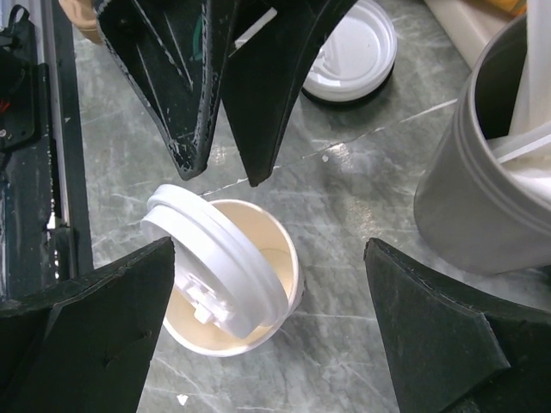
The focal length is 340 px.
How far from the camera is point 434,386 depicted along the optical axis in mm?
83

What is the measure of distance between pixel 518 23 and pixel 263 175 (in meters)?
0.134

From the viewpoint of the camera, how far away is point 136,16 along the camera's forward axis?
0.144 meters

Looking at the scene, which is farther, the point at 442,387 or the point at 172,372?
the point at 172,372

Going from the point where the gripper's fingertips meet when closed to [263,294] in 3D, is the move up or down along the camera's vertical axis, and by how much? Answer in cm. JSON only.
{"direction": "down", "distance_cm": 2.3}

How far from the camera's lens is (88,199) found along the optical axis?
0.365 meters

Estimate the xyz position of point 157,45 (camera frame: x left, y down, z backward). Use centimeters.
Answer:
(5.4, -6.9, -14.5)

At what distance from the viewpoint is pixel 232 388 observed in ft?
0.908

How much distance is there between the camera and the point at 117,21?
14.5 centimetres

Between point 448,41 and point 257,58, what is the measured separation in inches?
9.22

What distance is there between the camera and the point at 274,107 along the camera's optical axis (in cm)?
17.8

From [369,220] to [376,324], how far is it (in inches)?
3.33

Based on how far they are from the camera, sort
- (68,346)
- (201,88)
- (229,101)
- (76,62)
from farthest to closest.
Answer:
(76,62) > (229,101) > (201,88) > (68,346)

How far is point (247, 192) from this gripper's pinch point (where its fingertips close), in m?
0.179

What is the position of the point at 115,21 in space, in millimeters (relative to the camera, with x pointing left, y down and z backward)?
(72, -79, -145)

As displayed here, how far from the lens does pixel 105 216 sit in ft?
1.160

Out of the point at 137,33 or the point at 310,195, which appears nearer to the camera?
the point at 137,33

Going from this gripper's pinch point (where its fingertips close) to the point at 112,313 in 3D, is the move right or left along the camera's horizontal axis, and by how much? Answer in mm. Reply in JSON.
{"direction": "left", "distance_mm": 43}

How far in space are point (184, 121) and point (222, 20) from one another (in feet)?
0.138

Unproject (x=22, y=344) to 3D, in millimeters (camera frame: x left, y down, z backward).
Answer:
(49, 26, -63)

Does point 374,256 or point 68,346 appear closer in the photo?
point 68,346

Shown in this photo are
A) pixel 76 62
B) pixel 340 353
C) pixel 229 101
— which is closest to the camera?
pixel 229 101

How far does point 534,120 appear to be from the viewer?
0.154 meters

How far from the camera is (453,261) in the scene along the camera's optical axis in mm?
256

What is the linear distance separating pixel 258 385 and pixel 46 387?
23.1 centimetres

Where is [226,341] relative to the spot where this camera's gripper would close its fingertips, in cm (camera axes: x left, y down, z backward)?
(2.5, 5.8, -3.8)

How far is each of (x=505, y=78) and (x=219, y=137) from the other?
25.4 cm
